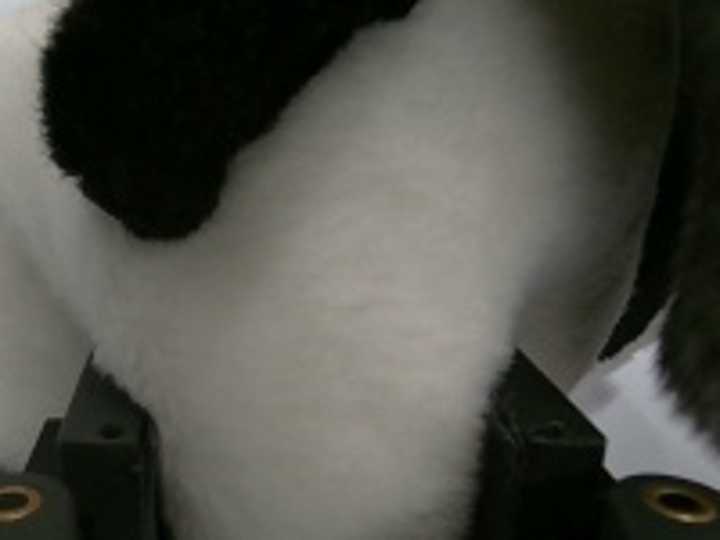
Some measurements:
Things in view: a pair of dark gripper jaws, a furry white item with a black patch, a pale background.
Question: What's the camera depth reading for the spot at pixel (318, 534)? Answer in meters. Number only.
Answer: 0.081

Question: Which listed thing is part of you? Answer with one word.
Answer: jaws

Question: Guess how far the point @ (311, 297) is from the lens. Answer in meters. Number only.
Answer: 0.080

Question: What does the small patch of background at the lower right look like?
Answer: a plain, pale surface

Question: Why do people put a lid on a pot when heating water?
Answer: A lid keeps the heat in, so the water boils sooner.

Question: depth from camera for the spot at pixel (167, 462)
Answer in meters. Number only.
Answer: 0.083

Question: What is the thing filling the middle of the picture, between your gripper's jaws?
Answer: white plush fur, likely a soft toy

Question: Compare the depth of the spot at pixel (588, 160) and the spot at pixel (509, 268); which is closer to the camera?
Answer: spot at pixel (509, 268)

